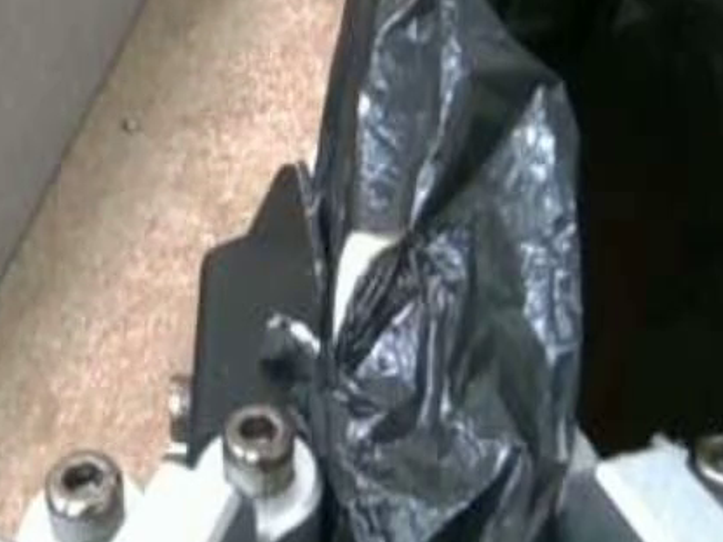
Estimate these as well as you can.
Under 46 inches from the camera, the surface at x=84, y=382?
yes

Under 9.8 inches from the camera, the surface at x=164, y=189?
no

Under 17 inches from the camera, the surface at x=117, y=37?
no

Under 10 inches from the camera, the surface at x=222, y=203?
no

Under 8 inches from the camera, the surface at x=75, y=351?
no

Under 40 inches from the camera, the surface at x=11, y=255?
yes

